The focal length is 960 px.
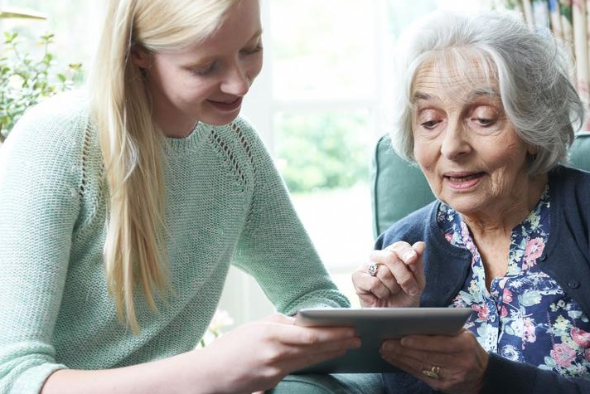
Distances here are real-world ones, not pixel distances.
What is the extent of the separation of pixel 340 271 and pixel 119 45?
1.92 meters

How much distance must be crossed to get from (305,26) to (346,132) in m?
0.40

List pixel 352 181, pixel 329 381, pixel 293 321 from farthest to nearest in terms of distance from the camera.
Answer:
pixel 352 181 > pixel 329 381 > pixel 293 321

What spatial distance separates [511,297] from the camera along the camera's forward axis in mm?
1588

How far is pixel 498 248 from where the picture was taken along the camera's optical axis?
1659 millimetres

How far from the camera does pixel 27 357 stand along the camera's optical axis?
124cm

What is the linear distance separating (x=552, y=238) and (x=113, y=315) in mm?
720

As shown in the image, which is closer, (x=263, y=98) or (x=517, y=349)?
(x=517, y=349)

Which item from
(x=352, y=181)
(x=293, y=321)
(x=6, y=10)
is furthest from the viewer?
(x=352, y=181)

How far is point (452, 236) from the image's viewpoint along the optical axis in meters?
1.71

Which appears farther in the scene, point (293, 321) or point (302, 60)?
point (302, 60)

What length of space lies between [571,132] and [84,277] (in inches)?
33.5

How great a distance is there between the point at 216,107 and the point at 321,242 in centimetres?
196

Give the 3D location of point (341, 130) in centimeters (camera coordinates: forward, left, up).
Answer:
(338, -16, 23)

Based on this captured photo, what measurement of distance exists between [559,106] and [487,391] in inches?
19.8

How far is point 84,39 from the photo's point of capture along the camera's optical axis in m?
2.97

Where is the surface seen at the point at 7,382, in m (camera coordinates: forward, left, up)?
(1.22, 0.37, -0.24)

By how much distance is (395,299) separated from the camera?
1569 mm

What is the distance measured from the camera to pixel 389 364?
1486mm

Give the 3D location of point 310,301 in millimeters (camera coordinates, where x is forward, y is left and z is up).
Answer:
(1649, -26, -179)

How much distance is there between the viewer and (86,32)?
117 inches

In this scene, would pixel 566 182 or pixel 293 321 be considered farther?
pixel 566 182

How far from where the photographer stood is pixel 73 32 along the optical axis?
9.71ft
